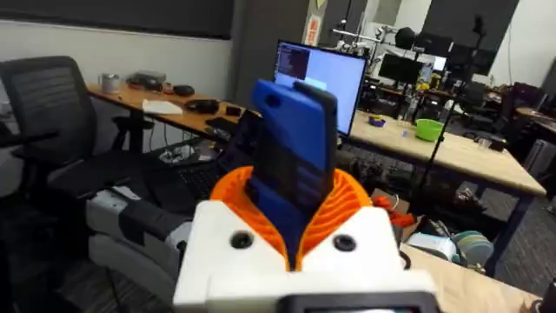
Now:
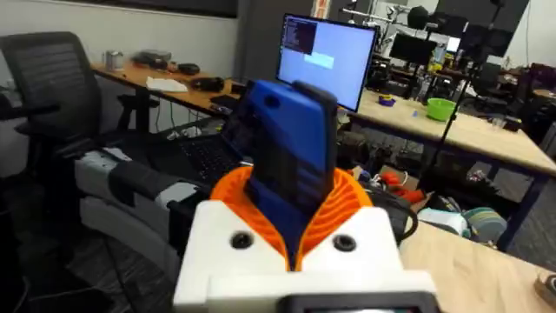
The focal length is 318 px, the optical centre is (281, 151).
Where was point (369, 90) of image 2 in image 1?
[360, 111]
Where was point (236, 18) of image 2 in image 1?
[230, 40]
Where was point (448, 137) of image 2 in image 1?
[436, 158]
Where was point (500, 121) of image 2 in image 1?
[486, 141]
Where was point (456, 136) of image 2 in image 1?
[444, 157]
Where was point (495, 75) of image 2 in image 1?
[480, 93]
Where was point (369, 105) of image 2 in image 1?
[361, 126]
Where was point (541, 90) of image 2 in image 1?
[524, 109]
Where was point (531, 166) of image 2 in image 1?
[516, 185]
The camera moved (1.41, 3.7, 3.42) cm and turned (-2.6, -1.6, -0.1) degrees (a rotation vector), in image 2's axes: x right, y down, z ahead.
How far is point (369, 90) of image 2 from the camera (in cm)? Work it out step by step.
Same point in image 1: (360, 111)
Lens distortion: small
Without the rotation = (360, 111) rotated by (2.6, 1.6, 0.1) degrees = (370, 96)
Parallax in y = 96 - 90 = 6 px, too small to triangulate
Depth ≈ 271.8 cm
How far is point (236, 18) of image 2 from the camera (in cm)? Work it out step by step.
Same point in image 1: (230, 40)
Lens distortion: small
Without the rotation = (230, 40) rotated by (2.6, 1.6, 0.1) degrees = (238, 24)
Parallax in y = 24 - 18 = 6 px, too small to triangulate
Depth ≈ 321.5 cm
